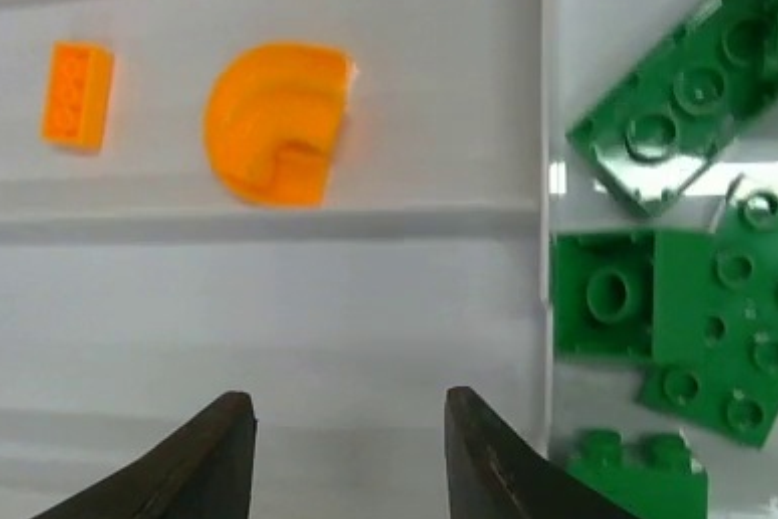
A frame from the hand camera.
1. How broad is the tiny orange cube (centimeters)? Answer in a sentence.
It's about 1.8 centimetres across.
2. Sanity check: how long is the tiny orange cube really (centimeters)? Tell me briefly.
Best guess, 3.3 centimetres.
